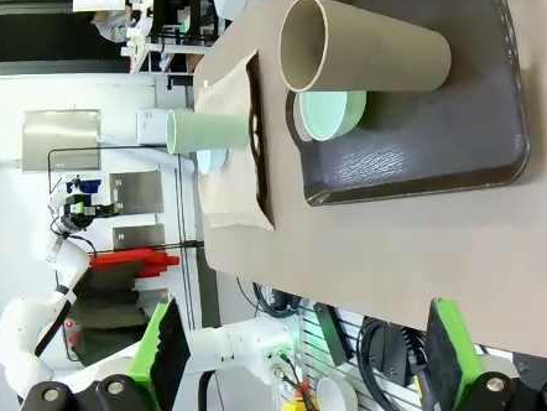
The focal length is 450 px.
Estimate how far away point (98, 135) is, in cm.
398.5
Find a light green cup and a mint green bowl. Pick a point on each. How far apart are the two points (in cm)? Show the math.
Light green cup: pixel (192, 130), depth ≈ 85.2 cm
Mint green bowl: pixel (331, 112), depth ≈ 54.8 cm
Offset in the image plane ≈ 24.7 cm
Depth offset = 85.2 − 54.8 = 30.4 cm
Total distance = √(offset in the image plane² + depth offset²) = √(24.7² + 30.4²) = 39.2 cm
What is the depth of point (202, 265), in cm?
433.5
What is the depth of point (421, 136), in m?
0.484
